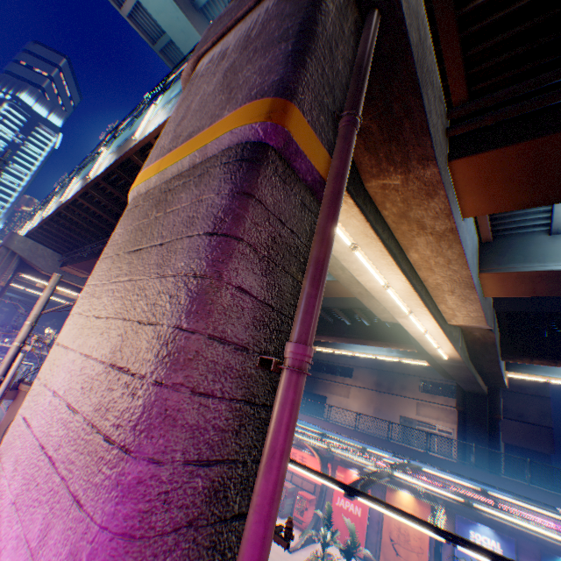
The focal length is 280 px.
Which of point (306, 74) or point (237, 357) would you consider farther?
point (306, 74)

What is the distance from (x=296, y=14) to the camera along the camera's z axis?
3236 millimetres

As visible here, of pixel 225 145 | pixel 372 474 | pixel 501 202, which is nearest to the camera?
pixel 225 145

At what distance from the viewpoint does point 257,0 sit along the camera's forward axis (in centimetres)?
435

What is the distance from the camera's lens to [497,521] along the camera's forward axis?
1491 cm

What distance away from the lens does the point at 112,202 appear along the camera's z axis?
1512cm

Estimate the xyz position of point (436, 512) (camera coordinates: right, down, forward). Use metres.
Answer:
(8.22, 12.25, 14.82)

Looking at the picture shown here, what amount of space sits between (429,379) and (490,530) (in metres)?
24.4

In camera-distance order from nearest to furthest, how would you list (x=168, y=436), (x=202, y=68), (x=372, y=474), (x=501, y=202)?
(x=168, y=436)
(x=202, y=68)
(x=501, y=202)
(x=372, y=474)

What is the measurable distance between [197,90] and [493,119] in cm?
555

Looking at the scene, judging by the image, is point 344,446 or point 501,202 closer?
point 501,202

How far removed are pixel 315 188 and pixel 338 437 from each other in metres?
15.4

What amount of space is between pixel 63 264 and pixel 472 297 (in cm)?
3197

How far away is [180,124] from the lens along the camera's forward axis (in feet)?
13.6

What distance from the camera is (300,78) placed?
112 inches

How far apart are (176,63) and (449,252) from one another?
26786 mm

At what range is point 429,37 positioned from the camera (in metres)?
5.17

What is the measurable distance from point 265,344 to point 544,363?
2216 cm

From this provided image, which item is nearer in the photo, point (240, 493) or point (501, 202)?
point (240, 493)

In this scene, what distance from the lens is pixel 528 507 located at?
10.1m

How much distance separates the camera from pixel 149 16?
20453 millimetres

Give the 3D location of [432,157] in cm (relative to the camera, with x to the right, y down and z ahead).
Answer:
(276, -224, 509)

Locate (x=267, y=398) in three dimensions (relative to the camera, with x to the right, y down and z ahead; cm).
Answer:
(-11, 102, 242)
